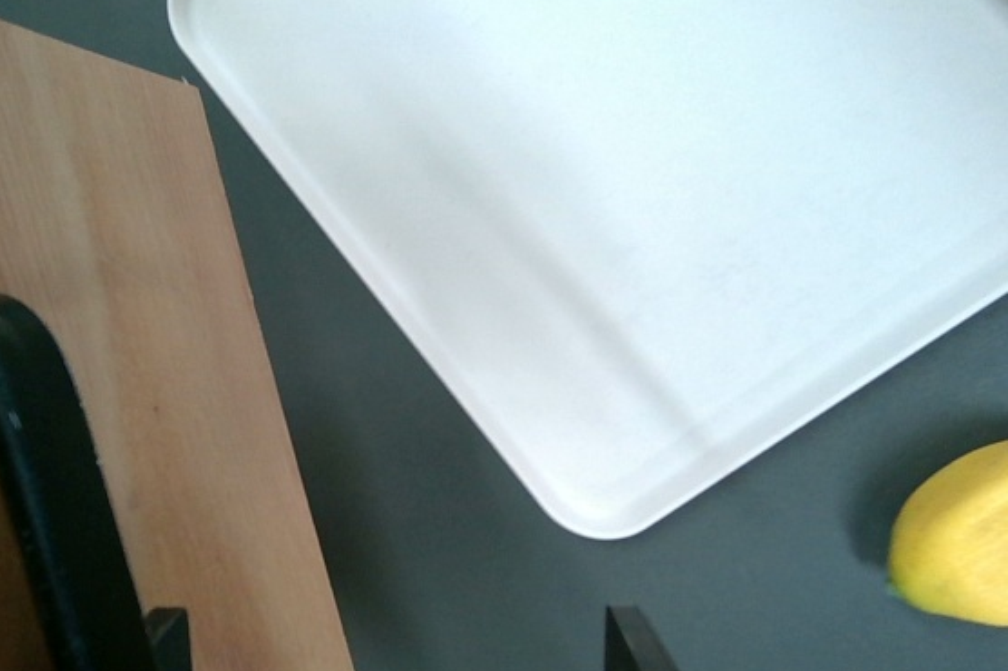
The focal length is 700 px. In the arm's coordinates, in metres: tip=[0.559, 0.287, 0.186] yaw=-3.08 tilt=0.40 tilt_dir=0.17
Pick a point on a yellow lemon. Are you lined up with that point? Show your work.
Yellow lemon: at (949, 535)
Spot straight below the gripper: (580, 419)
Gap right in the picture ≈ 0.144 m
Gap up in the picture ≈ -0.026 m
Picture right, in the arm's axes = (cos(yaw), sin(yaw)) = (cos(-3.08), sin(-3.08)) = (-0.998, -0.062)
Picture up, in the arm's axes = (-sin(yaw), cos(yaw)) = (0.062, -0.998)
Move = gap right × picture right + gap up × picture up = 0.144 × (-0.998, -0.062) + (-0.026) × (0.062, -0.998) = (-0.145, 0.017) m
Target = tip + move = (0.559, 0.287) + (-0.145, 0.017) = (0.414, 0.304) m
Distance to move = √((-0.145)² + 0.017²) = 0.146 m
Lined up (within 0.02 m)? 0.146 ≥ 0.02, so no
